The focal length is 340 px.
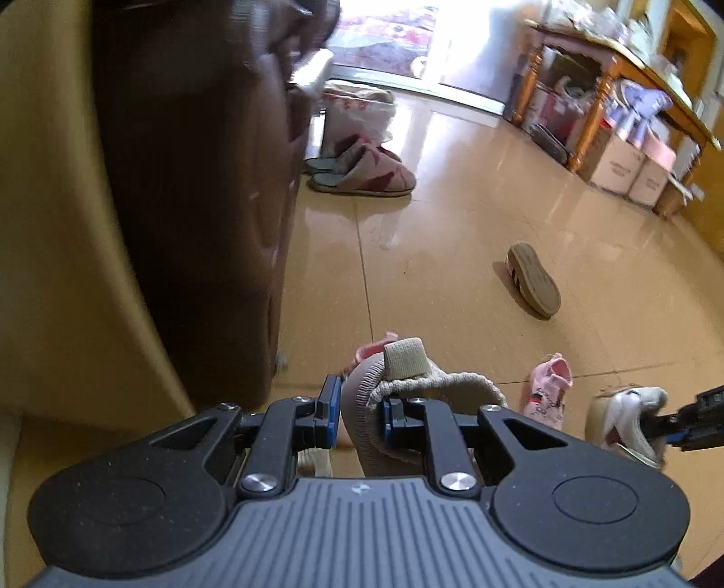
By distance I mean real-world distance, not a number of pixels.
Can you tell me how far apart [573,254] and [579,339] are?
1.096ft

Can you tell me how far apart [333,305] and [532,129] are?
6.196 feet

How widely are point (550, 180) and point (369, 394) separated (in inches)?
55.95

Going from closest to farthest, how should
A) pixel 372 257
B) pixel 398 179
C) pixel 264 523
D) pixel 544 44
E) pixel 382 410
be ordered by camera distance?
pixel 264 523 < pixel 382 410 < pixel 372 257 < pixel 398 179 < pixel 544 44

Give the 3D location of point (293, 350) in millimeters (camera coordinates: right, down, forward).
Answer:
(-88, 64, 432)

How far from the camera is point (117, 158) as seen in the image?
0.113m

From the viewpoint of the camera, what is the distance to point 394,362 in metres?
0.127

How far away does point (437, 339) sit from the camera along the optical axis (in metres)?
0.490

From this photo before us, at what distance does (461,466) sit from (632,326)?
83.1 cm

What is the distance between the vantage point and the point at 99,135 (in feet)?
0.329

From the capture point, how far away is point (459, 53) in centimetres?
169.1

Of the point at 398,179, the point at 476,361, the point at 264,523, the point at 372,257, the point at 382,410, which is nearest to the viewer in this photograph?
the point at 264,523

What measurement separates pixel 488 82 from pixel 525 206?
1.543 m

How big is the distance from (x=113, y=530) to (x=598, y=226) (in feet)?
4.395

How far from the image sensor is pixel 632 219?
4.009 feet

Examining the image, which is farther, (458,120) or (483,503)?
(458,120)

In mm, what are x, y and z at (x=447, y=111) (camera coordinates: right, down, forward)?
(484, -1074, 1657)

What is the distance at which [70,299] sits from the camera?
0.123 meters

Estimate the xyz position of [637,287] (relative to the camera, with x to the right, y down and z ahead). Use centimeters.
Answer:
(81.0, -4.0, 75.0)

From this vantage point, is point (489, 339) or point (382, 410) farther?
point (489, 339)

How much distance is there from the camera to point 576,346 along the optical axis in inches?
20.84

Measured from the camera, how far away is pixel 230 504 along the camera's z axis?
0.053 m

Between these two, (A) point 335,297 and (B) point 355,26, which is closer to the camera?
(A) point 335,297
